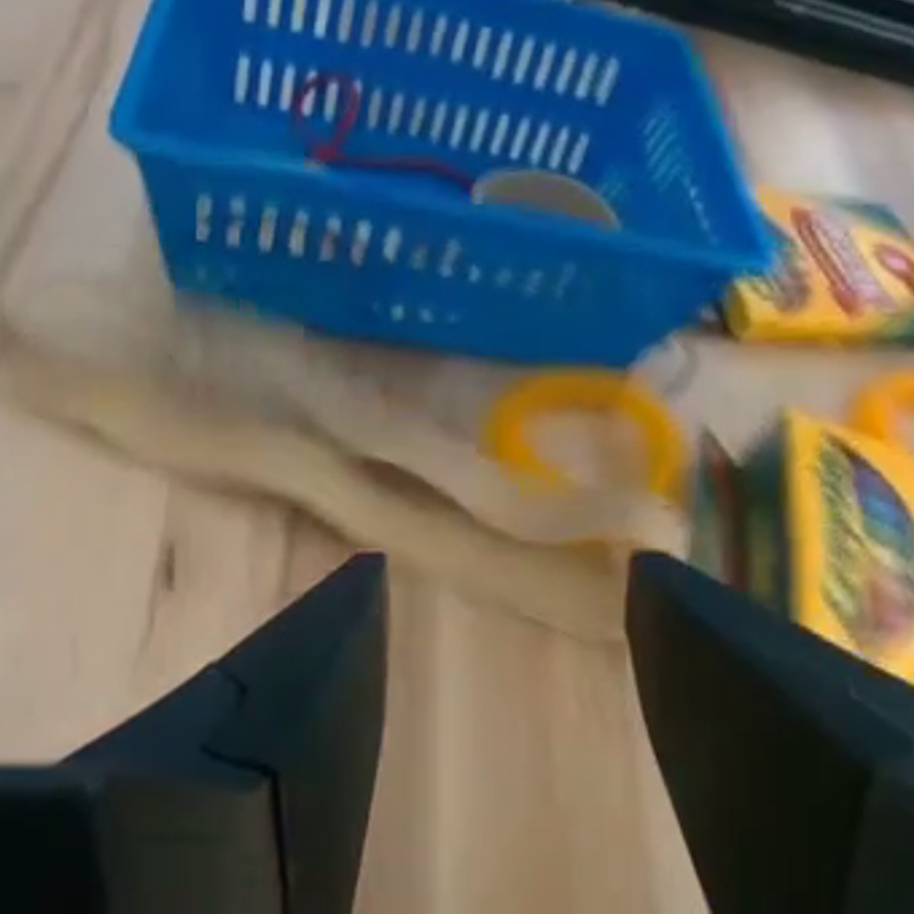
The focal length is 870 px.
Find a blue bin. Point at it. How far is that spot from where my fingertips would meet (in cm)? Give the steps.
Where the fingertips would meet: at (519, 590), depth ~ 11.0 cm
Blue bin: at (514, 79), depth ~ 26.7 cm
Ahead = object depth - fingertip depth = 26.7 - 11.0 = 15.7 cm
Right of the fingertips ~ 1.3 cm
Down from the fingertips ~ -13.0 cm
Distance = sqrt(ahead**2 + right**2 + down**2) = sqrt(15.7**2 + 1.3**2 + (-13.0)**2) = 20.4 cm
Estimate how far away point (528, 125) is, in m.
0.277
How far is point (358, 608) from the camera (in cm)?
8.7
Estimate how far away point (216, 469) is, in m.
0.199
